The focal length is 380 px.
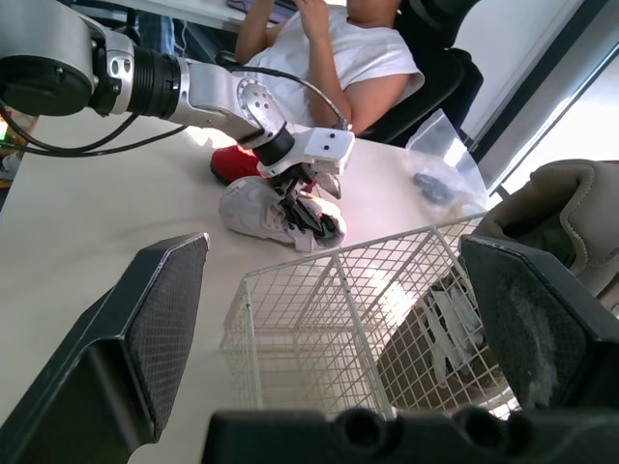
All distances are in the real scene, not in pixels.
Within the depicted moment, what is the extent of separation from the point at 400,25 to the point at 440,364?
3.356 feet

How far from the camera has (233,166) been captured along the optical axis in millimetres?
502

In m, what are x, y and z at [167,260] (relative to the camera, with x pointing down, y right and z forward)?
(0.006, -0.029, 0.076)

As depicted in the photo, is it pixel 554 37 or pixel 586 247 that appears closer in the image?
pixel 586 247

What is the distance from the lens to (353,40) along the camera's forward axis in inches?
38.31

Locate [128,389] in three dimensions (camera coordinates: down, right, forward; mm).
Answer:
(27, -31, 63)

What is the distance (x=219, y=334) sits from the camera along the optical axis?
36.0 cm

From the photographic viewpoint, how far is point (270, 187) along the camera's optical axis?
0.470 metres

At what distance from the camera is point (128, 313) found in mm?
62

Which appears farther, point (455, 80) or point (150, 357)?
point (455, 80)

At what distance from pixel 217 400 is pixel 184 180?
0.936ft

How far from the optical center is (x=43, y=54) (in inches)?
9.29

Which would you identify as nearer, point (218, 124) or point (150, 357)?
point (150, 357)

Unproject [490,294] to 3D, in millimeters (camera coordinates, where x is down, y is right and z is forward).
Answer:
(15, 41, 86)

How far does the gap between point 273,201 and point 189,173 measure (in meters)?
0.131

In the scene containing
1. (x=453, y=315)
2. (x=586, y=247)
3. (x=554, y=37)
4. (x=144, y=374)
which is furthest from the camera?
(x=554, y=37)

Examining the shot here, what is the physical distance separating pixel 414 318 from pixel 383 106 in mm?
766

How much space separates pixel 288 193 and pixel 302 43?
695 mm

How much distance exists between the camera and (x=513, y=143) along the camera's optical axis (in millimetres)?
1094

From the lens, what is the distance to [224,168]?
0.502 meters

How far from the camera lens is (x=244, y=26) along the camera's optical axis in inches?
42.11

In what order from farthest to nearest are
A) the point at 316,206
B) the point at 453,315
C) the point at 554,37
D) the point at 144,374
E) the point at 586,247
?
the point at 554,37 → the point at 316,206 → the point at 453,315 → the point at 586,247 → the point at 144,374

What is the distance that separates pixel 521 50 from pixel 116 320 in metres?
1.199
